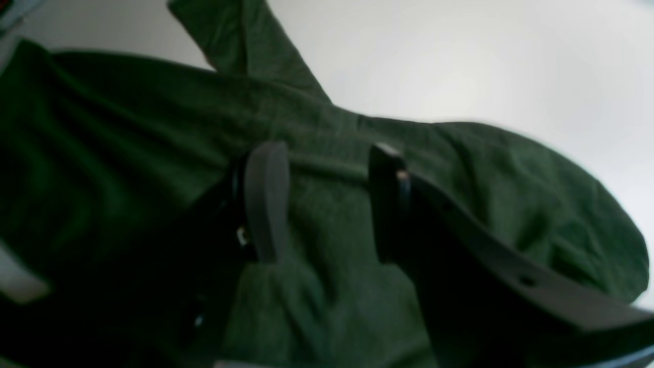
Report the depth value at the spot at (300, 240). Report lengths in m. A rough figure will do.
About 0.22 metres from the camera.

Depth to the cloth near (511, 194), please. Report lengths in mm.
It's 213 millimetres away.

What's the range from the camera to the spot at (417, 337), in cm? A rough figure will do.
Somewhere near 20 centimetres.

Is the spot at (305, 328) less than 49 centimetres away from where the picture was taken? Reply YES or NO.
YES

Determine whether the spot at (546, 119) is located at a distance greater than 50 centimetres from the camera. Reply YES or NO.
NO

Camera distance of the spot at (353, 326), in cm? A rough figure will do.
20 centimetres.

